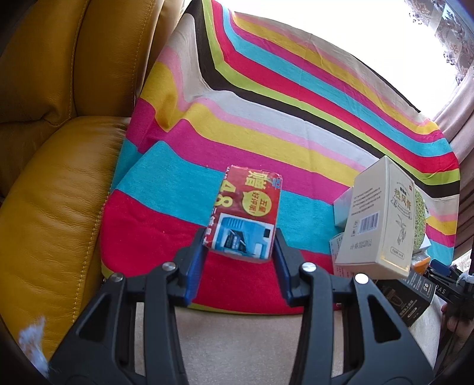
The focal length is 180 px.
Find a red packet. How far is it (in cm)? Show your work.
Position in the image: (240, 229)
Endpoints: (213, 207), (276, 219)
Size in pixels = √((276 − 213)² + (219 − 207)²) = 64 px
Real size ≈ 3.6 cm
Distance from the camera = focal length × real size ÷ size in pixels = 180 × 3.6 ÷ 64 = 10.1 cm
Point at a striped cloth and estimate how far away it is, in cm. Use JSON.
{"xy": [237, 88], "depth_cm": 30.3}
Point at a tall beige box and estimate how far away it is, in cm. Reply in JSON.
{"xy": [377, 240], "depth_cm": 9.1}
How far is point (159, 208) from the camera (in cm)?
14.6
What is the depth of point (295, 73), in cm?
37.2
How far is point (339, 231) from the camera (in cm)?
18.1
